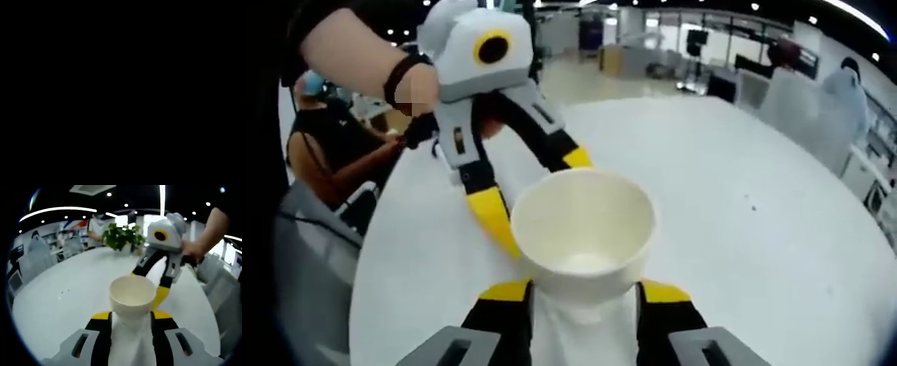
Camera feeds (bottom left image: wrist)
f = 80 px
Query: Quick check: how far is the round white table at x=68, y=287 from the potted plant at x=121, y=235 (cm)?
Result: 49.1 cm
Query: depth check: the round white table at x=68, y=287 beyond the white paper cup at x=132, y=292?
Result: Yes
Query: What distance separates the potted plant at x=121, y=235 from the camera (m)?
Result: 0.547 m
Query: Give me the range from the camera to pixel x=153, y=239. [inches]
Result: 5.7 in
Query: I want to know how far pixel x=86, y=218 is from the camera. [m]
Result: 3.637 m
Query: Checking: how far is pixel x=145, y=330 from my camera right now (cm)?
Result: 15.7 cm
